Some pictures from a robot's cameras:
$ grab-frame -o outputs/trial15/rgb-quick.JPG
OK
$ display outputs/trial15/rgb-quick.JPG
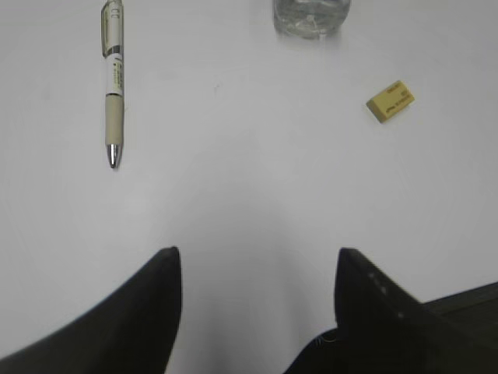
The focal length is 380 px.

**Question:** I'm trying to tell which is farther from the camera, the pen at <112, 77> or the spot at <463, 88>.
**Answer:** Measured from the camera, the farther of the pen at <112, 77> and the spot at <463, 88> is the spot at <463, 88>.

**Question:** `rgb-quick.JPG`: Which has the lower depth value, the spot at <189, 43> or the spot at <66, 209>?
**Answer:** Weighing the spot at <189, 43> against the spot at <66, 209> for camera distance, the nearer is the spot at <66, 209>.

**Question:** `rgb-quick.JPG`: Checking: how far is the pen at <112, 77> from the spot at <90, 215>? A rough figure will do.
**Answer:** Taking depth into account, the pen at <112, 77> and the spot at <90, 215> are 10 cm apart.

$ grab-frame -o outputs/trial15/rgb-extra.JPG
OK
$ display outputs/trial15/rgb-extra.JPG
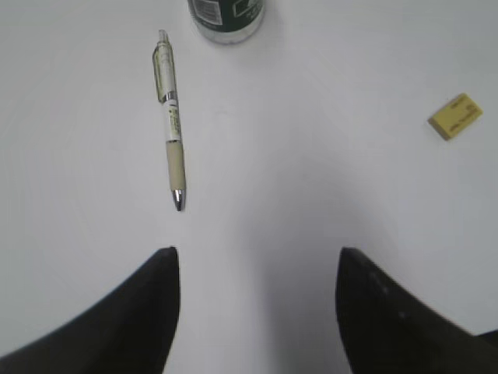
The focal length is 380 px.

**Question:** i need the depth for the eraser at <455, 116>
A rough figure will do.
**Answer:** The camera sees the eraser at <455, 116> at a depth of 29 cm.

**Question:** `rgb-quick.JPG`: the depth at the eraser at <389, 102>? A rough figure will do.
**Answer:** The eraser at <389, 102> lies at roughly 31 cm from the camera.

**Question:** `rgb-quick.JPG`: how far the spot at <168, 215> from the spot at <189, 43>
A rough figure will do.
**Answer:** The vector from the spot at <168, 215> to the spot at <189, 43> has a length of 14 cm.

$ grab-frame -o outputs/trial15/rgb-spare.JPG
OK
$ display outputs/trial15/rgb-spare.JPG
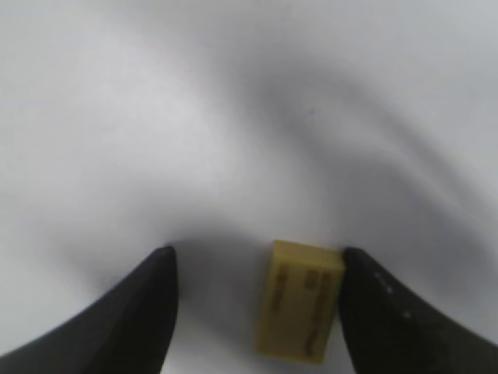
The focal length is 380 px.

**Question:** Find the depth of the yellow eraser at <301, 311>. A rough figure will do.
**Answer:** The estimated depth of the yellow eraser at <301, 311> from the camera is 11 cm.

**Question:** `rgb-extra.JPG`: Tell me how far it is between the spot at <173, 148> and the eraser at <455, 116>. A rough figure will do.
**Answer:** The real-world distance between the spot at <173, 148> and the eraser at <455, 116> is approximately 22 cm.

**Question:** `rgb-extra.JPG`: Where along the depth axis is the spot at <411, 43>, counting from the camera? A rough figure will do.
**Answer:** The spot at <411, 43> lies at roughly 31 cm from the camera.

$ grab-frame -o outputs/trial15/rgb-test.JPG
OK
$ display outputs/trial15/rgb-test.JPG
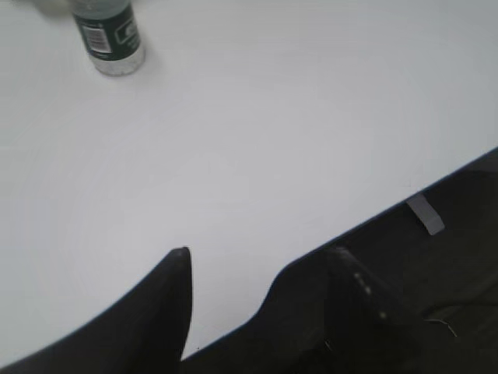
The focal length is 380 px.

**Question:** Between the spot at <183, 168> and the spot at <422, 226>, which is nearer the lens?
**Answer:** Between the spot at <422, 226> and the spot at <183, 168>, the one more in the foreground is the spot at <183, 168>.

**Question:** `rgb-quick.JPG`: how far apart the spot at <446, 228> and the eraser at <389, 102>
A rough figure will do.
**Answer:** The estimated distance from the eraser at <389, 102> to the spot at <446, 228> is 11 cm.

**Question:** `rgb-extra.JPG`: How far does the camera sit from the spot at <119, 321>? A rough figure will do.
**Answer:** The range from the camera to the spot at <119, 321> is 8 cm.

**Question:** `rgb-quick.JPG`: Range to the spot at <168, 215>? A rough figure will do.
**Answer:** The spot at <168, 215> is at a depth of 28 cm.

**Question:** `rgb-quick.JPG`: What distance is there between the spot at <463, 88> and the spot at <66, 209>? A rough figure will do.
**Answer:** The spot at <463, 88> and the spot at <66, 209> are 34 cm apart.

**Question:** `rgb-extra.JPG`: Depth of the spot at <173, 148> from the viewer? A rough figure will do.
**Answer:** The distance between the lens and the spot at <173, 148> is 30 cm.

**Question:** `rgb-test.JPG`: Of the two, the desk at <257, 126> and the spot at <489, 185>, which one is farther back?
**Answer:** Of the desk at <257, 126> and the spot at <489, 185>, the camera is farther from the spot at <489, 185>.

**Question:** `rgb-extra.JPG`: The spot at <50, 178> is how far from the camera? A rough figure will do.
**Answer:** The photo places the spot at <50, 178> at a depth of 31 cm.

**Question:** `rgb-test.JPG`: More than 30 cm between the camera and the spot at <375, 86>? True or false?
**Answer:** True.

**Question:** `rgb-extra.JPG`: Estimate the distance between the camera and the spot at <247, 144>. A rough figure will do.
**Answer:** The spot at <247, 144> is at a depth of 31 cm.

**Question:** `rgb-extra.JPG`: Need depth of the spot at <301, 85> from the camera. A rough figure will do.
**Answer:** The spot at <301, 85> is at a depth of 31 cm.

